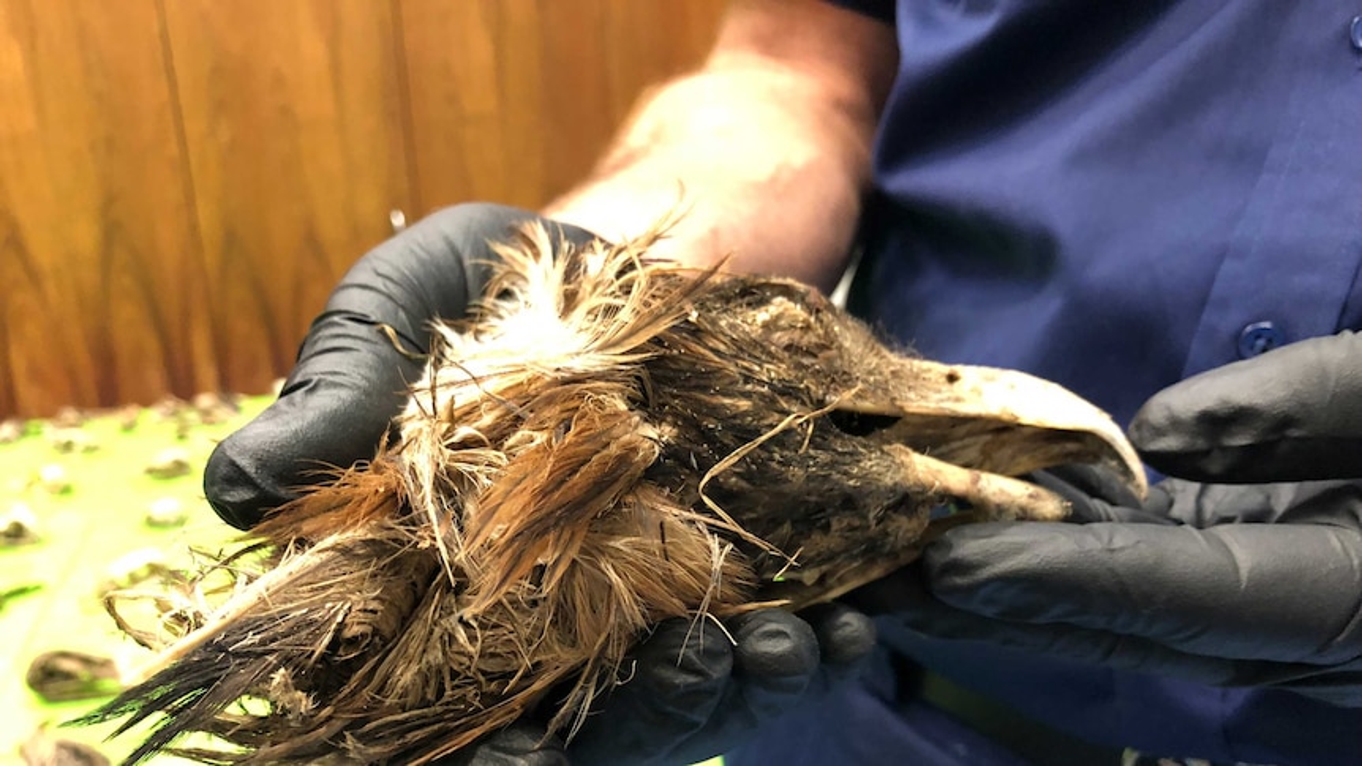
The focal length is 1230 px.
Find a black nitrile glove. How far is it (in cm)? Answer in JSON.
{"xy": [362, 359], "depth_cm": 31.1}
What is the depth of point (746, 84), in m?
0.46
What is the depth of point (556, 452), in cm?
26.1
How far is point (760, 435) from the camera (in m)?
0.29
